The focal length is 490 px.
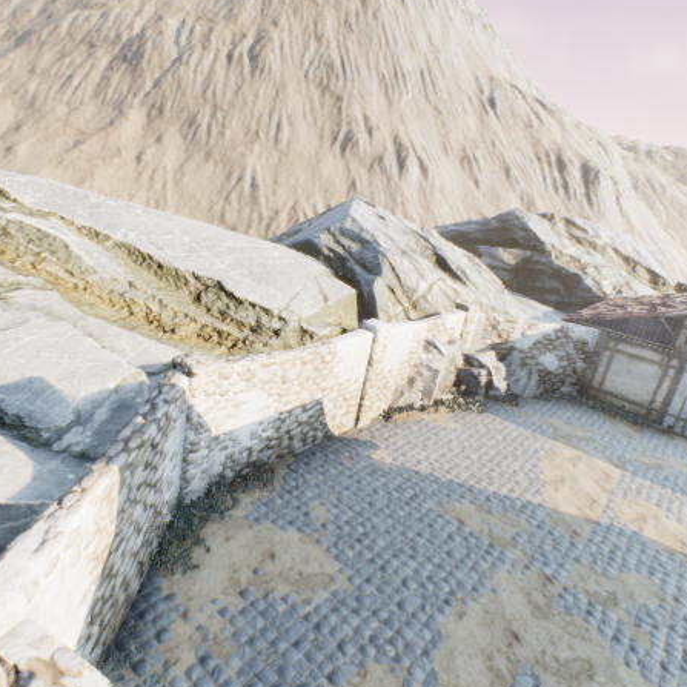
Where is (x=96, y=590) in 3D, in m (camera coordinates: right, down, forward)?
(-3.18, 3.16, 6.07)

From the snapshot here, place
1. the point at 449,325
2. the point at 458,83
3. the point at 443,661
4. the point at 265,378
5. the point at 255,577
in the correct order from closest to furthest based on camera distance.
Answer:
the point at 443,661, the point at 255,577, the point at 265,378, the point at 449,325, the point at 458,83

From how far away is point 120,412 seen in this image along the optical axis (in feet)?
26.0

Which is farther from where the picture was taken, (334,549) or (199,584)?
(334,549)

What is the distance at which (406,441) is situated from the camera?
14831 mm

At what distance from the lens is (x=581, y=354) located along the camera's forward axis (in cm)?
2085

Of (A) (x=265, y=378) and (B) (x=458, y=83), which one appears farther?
(B) (x=458, y=83)

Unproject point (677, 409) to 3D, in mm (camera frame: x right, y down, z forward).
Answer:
(12325, 2451, 19489)

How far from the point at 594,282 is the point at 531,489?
21.4 m

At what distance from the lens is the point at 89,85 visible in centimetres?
4934

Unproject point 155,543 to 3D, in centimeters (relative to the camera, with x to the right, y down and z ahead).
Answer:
(-343, 362, 870)

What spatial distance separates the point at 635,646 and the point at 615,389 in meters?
13.1

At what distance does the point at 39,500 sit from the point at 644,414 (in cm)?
2093

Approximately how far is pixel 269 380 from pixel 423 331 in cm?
725

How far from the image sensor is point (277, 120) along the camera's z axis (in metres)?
49.9

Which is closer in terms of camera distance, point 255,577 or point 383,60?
point 255,577

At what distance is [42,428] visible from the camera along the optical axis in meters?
7.07

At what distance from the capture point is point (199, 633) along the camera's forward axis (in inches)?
295

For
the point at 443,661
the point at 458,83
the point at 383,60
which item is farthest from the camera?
the point at 458,83

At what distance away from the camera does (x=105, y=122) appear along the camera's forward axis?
1841 inches

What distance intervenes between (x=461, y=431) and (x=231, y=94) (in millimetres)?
47707

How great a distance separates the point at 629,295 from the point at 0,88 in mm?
59818

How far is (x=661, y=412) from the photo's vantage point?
19757 mm
